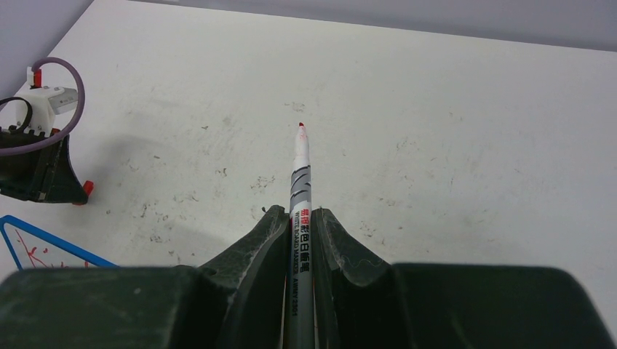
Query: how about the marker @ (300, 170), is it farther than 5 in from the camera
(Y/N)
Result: Y
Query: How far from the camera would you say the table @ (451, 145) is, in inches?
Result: It's roughly 17.6 in from the lens.
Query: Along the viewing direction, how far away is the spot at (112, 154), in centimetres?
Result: I'd say 53.2 cm.
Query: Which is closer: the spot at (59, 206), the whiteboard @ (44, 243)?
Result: Going with the whiteboard @ (44, 243).
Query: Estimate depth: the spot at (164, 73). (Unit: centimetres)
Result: It's about 60.3 cm away.
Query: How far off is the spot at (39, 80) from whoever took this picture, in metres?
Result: Roughly 0.431 m from the viewpoint.
